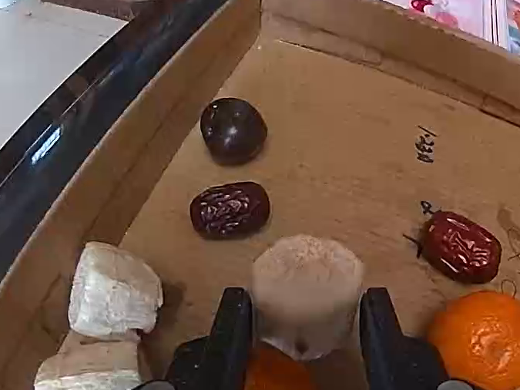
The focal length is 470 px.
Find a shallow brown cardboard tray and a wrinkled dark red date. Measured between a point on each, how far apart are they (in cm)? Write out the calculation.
Shallow brown cardboard tray: pixel (349, 77), depth: about 23.5 cm
Wrinkled dark red date: pixel (229, 210), depth: about 15.9 cm
Offset in the image plane: about 7.8 cm
Depth offset = 23.5 - 15.9 = 7.6 cm
Straight-line distance = sqrt(offset in the image plane^2 + depth offset^2) = sqrt(7.8^2 + 7.6^2) = 10.9 cm
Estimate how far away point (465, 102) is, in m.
0.240
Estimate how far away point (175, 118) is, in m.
0.181
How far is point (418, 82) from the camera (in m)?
0.240
